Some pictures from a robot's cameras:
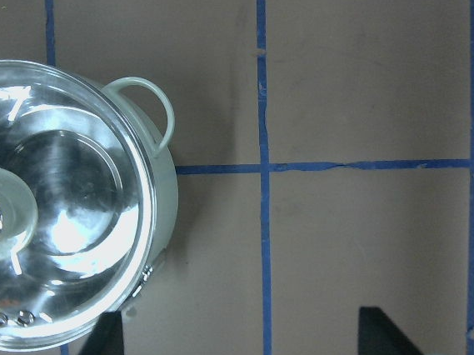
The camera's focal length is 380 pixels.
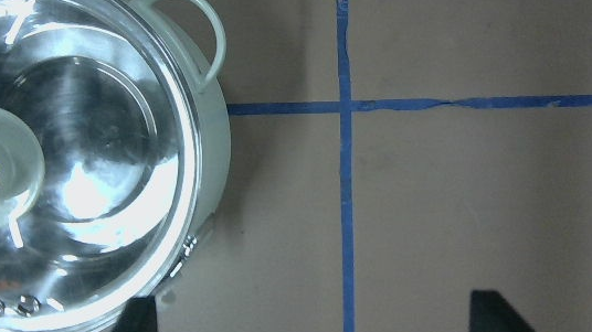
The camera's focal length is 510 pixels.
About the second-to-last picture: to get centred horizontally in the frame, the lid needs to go right.
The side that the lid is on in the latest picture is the left.
